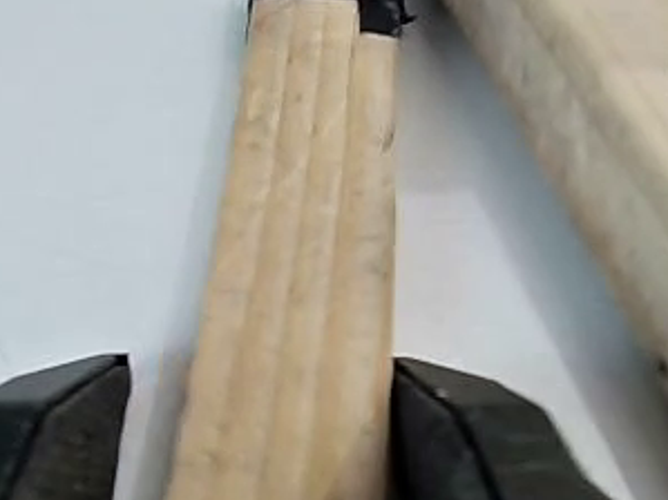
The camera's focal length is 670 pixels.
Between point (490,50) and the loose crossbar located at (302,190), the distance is 0.05 meters.
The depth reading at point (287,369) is 0.09 meters.
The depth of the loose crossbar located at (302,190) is 0.10 meters.
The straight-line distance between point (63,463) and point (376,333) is 0.04 meters.
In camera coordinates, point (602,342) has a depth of 0.11 meters.
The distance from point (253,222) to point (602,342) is 0.06 meters.
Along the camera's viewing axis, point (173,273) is 0.11 meters out.
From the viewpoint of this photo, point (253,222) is 0.10 meters away.
